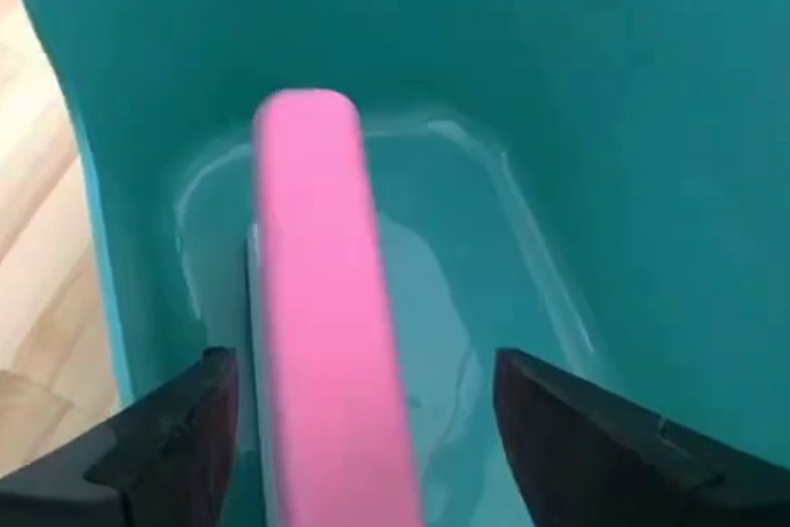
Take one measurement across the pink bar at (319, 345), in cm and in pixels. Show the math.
Physical size ~ 3.1 cm
Edges: (269, 352), (392, 336)
Size in the image = sqrt((392 - 269)**2 + (352 - 336)**2) = 124 px
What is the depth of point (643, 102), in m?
0.18
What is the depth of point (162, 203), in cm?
21.2
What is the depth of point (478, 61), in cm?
22.9
